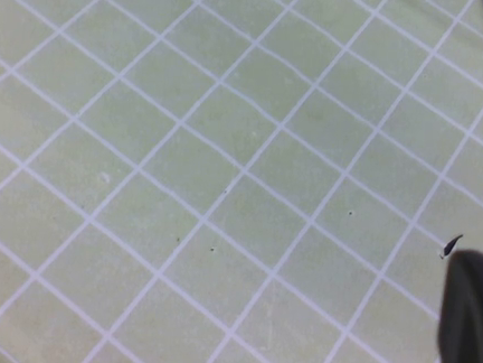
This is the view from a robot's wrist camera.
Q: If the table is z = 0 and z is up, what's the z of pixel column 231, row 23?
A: It's 0.000 meters up.
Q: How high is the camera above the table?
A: It's 0.360 meters up.
